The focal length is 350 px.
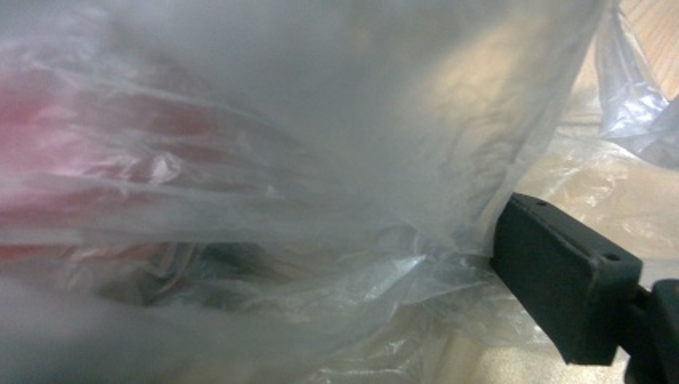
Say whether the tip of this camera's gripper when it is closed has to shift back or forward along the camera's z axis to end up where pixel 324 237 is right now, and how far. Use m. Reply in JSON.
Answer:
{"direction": "back", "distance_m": 0.033}

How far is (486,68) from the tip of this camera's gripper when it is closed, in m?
0.063

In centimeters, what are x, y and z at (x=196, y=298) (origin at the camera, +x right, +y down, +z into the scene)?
(-3.0, 2.2, 7.3)

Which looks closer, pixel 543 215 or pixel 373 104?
pixel 543 215

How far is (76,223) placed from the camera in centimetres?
7.1

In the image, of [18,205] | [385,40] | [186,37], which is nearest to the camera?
[18,205]

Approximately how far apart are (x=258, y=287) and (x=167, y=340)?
2.1 cm

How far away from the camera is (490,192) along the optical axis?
84 mm

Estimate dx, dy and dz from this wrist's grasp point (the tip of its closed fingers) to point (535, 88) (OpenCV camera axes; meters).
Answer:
(0.056, -0.042, 0.003)

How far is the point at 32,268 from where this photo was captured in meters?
0.069

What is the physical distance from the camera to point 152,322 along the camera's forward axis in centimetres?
7.1

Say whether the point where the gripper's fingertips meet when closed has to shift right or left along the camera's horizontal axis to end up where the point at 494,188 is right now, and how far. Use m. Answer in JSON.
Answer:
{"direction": "right", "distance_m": 0.028}

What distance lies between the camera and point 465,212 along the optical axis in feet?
0.273

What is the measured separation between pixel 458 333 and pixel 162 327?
0.207ft

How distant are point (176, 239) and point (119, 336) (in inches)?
0.85

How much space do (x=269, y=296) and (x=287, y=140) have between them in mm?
38

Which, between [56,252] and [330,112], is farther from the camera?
[330,112]

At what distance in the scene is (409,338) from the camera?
7.5 cm

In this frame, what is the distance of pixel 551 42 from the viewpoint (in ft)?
0.438

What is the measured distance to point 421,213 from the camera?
0.272 feet

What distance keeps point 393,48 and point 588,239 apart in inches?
3.08

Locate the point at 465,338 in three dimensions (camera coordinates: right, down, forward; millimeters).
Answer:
(28, 32, 77)

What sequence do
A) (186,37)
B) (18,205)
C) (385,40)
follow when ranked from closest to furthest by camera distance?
(18,205) → (186,37) → (385,40)

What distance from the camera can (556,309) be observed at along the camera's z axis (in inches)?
2.43

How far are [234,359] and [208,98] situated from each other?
0.200 feet

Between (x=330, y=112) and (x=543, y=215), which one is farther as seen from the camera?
(x=330, y=112)

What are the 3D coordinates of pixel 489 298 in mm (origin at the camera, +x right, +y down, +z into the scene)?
(34, 24, 78)
